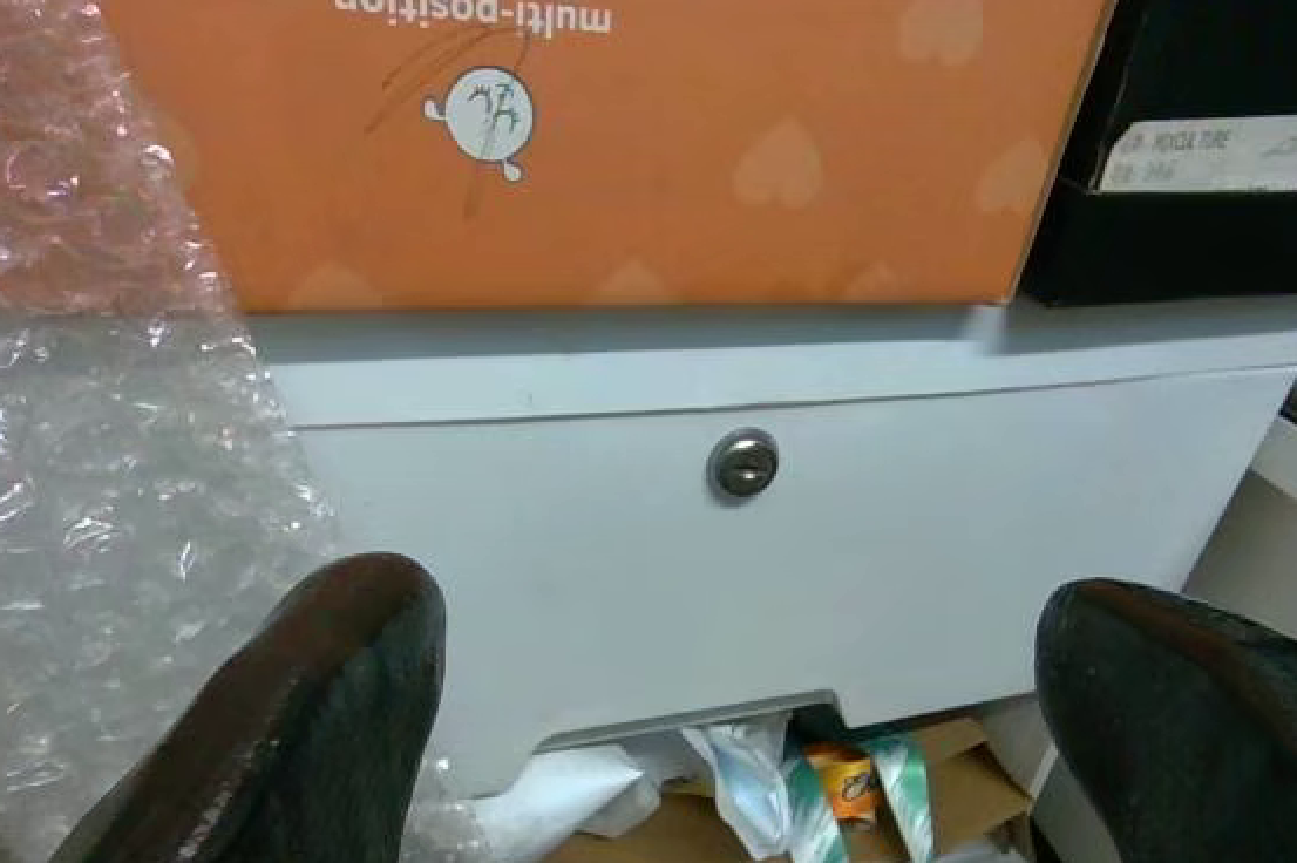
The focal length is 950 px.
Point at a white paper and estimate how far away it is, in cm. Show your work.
Pixel: (1241, 153)
Endpoints: (1214, 120), (1217, 190)
Span in the image = √((1217 - 1214)² + (190 - 120)²) = 70 px
Real span ≈ 1.9 cm
Distance = focal length · real span / span in the image = 950 · 1.9 / 70 = 25.8 cm
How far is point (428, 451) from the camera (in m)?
0.239
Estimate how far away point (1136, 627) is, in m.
0.086
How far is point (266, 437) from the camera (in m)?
0.185
